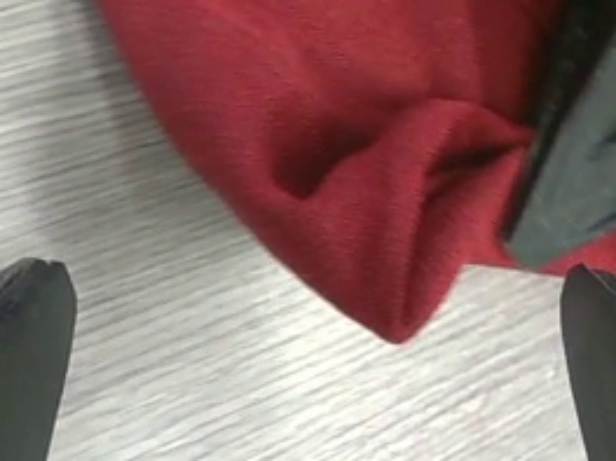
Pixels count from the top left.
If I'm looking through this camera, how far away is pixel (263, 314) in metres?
0.226 m.
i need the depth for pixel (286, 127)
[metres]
0.213 m.
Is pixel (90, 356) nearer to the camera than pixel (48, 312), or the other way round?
Pixel (48, 312).
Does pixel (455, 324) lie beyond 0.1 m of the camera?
Yes.
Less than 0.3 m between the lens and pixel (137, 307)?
Yes.
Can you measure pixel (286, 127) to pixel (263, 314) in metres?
0.046 m.
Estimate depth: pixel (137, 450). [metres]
0.214 m.
